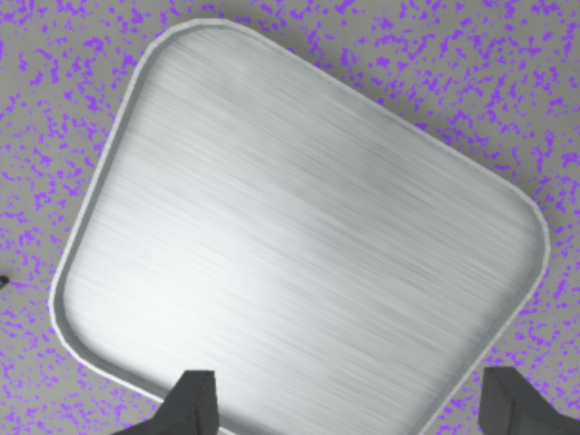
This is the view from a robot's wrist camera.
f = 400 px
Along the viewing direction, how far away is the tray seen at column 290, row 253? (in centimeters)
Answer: 22
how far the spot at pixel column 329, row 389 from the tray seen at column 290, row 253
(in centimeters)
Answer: 9
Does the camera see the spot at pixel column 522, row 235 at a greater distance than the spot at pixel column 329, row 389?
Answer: no
